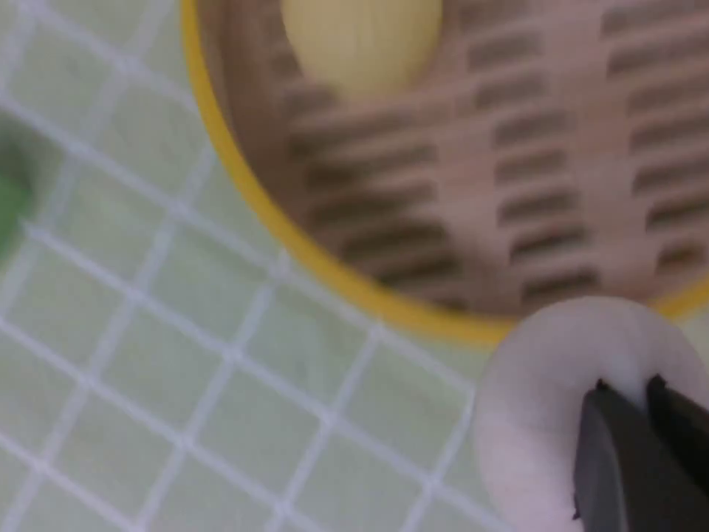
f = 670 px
[INFO] lens-to-surface at [291, 80] distance (cm): 26
[INFO] distance camera to the surface at [224, 32] (cm): 24
[INFO] the surface at [294, 485] camera range (cm): 28
[INFO] distance from camera to the surface at [255, 83] (cm): 25
[INFO] the surface at [559, 459] depth (from camera) (cm): 11
[INFO] the surface at [636, 354] depth from viewpoint (cm): 11
[INFO] the surface at [333, 190] depth estimate (cm): 25
[INFO] straight-line distance the surface at [559, 459] to the surface at [291, 80] (cm): 19
